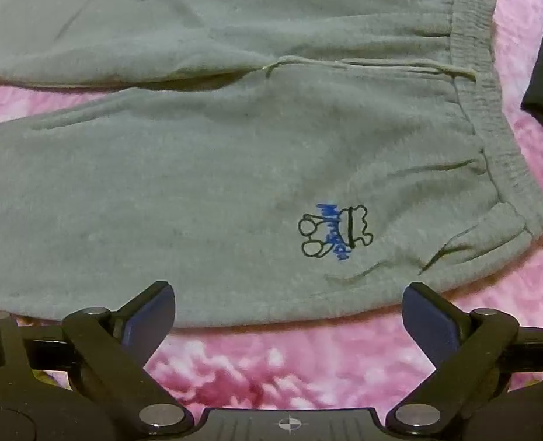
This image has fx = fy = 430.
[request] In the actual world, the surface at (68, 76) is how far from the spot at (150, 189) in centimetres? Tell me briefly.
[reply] 18.7 cm or so.
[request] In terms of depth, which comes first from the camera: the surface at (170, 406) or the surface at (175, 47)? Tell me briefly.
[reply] The surface at (170, 406).
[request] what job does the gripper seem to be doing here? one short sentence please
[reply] it looks like it's about to handle or fold a piece of clothing.
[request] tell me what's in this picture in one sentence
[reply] a grey-green garment with a small blue and black drawing on it lies on a fuzzy pink surface, with a dark two-fingered gripper in front of it.
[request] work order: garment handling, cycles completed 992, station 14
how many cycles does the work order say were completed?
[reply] 992 cycles
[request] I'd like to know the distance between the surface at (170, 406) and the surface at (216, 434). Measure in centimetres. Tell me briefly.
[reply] About 1.0 cm apart.
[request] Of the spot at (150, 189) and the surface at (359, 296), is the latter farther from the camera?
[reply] no
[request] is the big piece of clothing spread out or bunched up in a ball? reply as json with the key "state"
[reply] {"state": "spread out"}
